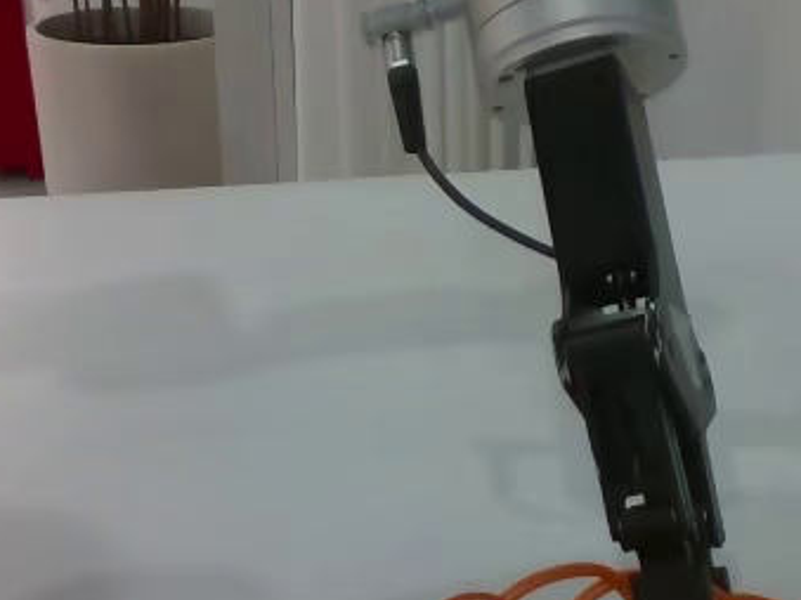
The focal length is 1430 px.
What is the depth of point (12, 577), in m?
0.461
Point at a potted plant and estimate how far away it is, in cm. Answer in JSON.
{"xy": [124, 64], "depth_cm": 238.9}
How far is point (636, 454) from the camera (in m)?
0.351
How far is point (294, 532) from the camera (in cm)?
48.6
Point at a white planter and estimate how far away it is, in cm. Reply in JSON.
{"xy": [128, 116], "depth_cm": 244.1}
